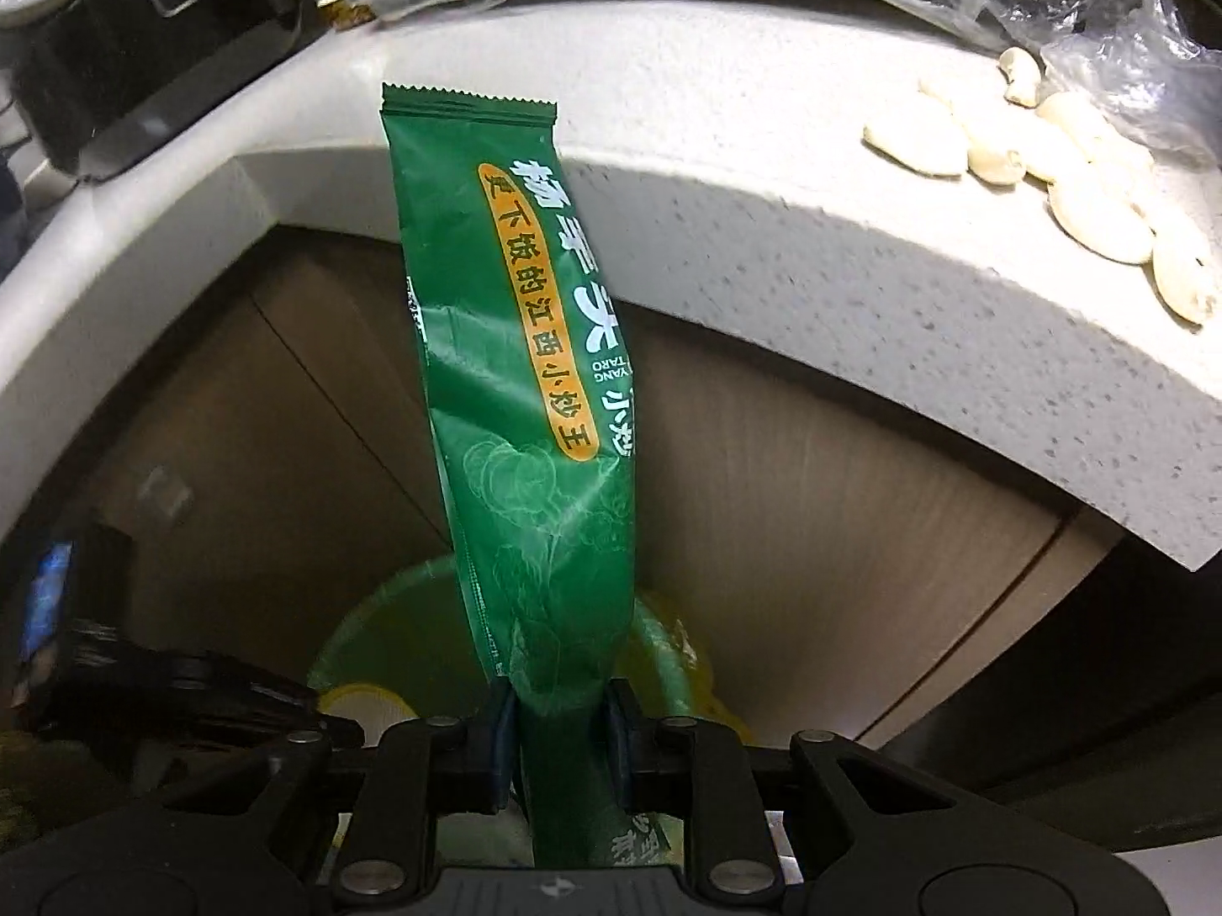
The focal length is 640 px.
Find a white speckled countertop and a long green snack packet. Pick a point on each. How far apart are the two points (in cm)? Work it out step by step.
White speckled countertop: at (801, 186), depth: about 14.0 cm
Long green snack packet: at (533, 395), depth: about 12.4 cm
Gap across the image: about 9.4 cm
Depth gap = 14.0 - 12.4 = 1.6 cm
Straight-line distance = sqrt(gap across the image^2 + depth gap^2) = sqrt(9.4^2 + 1.6^2) = 9.5 cm
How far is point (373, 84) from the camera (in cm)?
27.1
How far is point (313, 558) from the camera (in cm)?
45.4
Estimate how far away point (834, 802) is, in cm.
7.0
